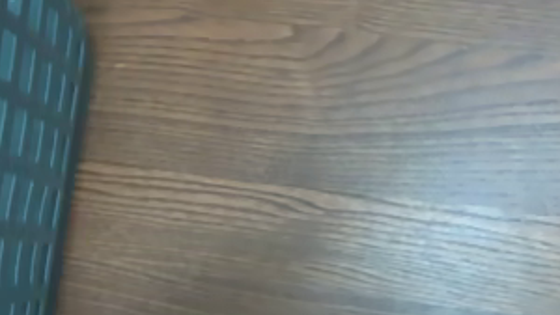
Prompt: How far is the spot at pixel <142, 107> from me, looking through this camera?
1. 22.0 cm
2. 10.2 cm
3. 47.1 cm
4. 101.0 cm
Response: 3

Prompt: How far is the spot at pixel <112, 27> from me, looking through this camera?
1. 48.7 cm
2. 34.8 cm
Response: 1

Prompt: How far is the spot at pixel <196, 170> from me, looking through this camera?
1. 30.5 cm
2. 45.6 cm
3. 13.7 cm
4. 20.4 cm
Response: 2

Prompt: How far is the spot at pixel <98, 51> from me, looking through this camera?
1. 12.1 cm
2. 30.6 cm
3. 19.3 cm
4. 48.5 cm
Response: 4

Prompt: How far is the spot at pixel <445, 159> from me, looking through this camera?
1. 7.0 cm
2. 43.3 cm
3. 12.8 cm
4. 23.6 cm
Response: 2

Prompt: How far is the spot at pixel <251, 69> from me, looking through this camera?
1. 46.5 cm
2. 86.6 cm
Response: 1

